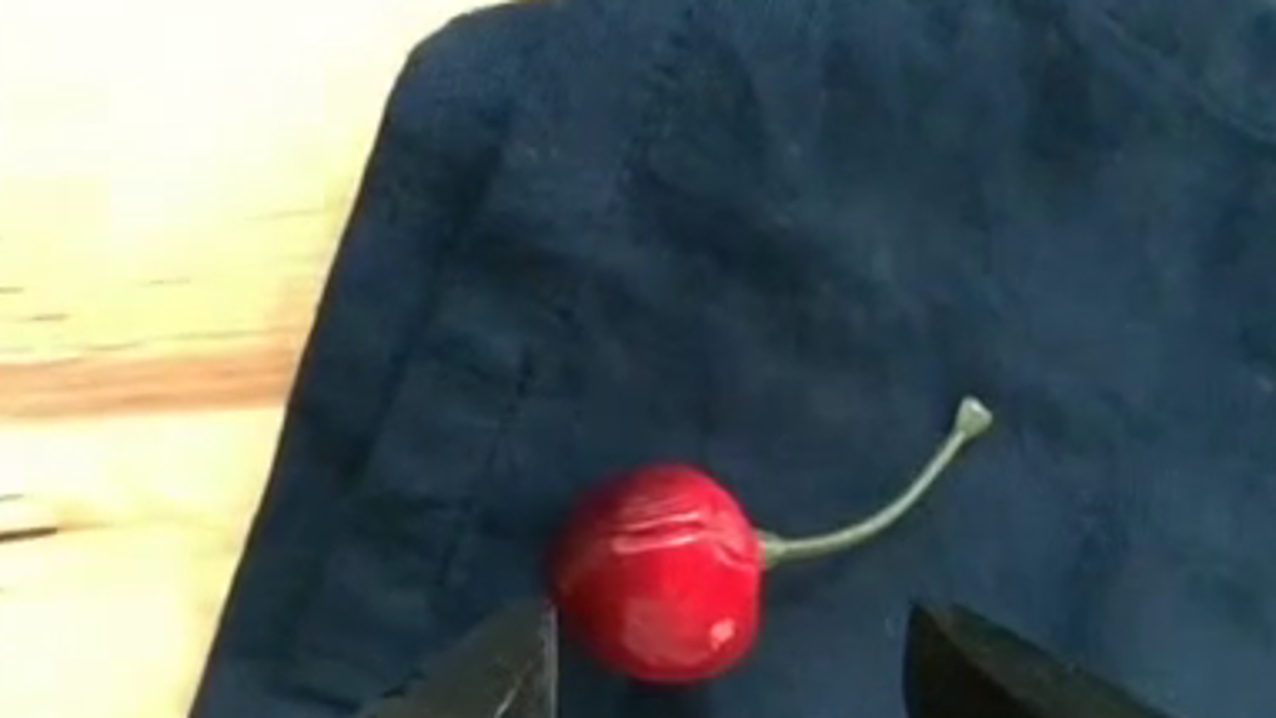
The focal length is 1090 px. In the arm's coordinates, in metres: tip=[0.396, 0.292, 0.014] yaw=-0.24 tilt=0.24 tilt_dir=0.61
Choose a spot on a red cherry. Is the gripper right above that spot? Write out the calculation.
Red cherry: pixel (653, 566)
Where the gripper would land: (745, 648)
Offset right in the picture: about -0.010 m
Offset up in the picture: about 0.010 m
Picture right, in the arm's axes = (cos(yaw), sin(yaw)) = (cos(-0.24), sin(-0.24)) = (0.971, -0.238)
Picture up, in the arm's axes = (-sin(yaw), cos(yaw)) = (0.238, 0.971)
Move = offset right * picture right + offset up * picture up = -0.010 * (0.971, -0.238) + 0.010 * (0.238, 0.971) = (-0.007, 0.012) m
Goal = tip + move = (0.396, 0.292) + (-0.007, 0.012) = (0.389, 0.304) m
Length of the move = sqrt((-0.007)^2 + 0.012^2) = 0.014 m
Lined up (within 0.02 m)? 0.014 < 0.02, so yes
